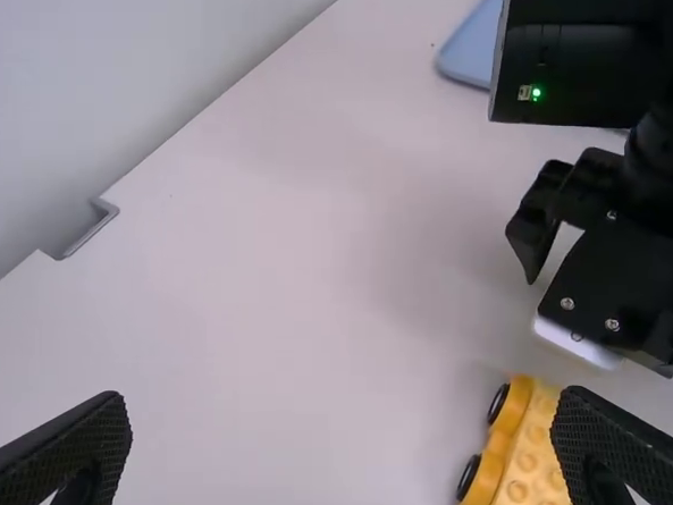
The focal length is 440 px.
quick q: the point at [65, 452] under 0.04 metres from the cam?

no

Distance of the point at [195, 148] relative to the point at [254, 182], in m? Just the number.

0.081

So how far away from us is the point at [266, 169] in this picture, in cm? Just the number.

41.5

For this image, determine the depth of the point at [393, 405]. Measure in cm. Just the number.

28.4

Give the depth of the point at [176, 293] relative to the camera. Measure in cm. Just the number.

33.9

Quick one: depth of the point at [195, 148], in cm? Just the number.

43.8

